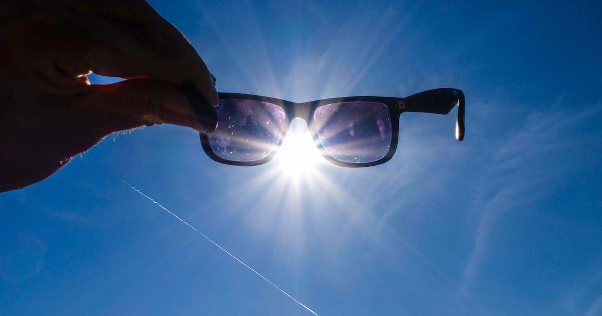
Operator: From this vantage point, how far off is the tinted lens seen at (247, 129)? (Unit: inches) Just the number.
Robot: 10.1
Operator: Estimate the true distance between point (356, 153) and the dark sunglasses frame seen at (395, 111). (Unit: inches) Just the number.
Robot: 1.9
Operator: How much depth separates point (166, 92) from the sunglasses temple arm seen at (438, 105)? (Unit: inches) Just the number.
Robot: 3.4
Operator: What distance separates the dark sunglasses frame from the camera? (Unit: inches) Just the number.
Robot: 9.8
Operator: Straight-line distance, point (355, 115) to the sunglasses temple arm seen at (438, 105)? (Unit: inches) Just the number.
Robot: 2.4
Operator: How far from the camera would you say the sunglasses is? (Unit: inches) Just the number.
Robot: 10.9
